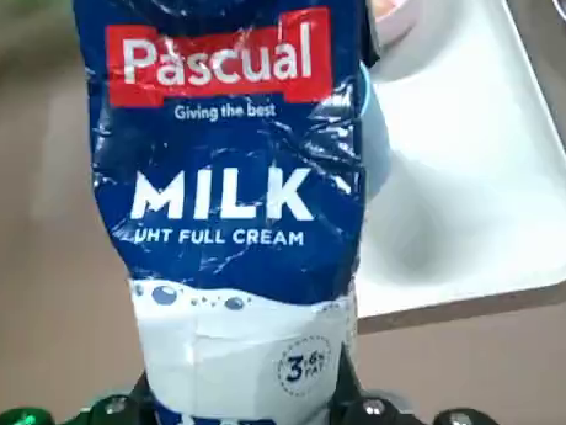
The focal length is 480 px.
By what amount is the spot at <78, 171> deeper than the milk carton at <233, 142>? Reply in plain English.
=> Subtracting the depth of the milk carton at <233, 142> from that of the spot at <78, 171> gives 43.6 centimetres.
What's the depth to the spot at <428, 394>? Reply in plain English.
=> The spot at <428, 394> is at a depth of 31.1 centimetres.
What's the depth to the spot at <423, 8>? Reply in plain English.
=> The spot at <423, 8> appears at a camera distance of 40.3 centimetres.
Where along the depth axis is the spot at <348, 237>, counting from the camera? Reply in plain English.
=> The spot at <348, 237> sits 9.5 centimetres from the camera.
